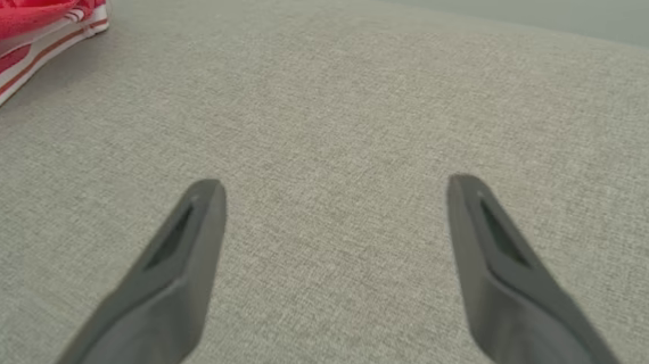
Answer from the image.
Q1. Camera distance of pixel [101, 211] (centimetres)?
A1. 26.5 centimetres

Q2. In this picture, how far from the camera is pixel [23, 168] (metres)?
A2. 0.297 metres

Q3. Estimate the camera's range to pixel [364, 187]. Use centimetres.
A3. 26.0 centimetres

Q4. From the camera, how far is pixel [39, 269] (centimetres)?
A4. 24.3 centimetres

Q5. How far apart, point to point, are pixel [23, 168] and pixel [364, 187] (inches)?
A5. 7.2 inches

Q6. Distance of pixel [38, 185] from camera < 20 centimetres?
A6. no

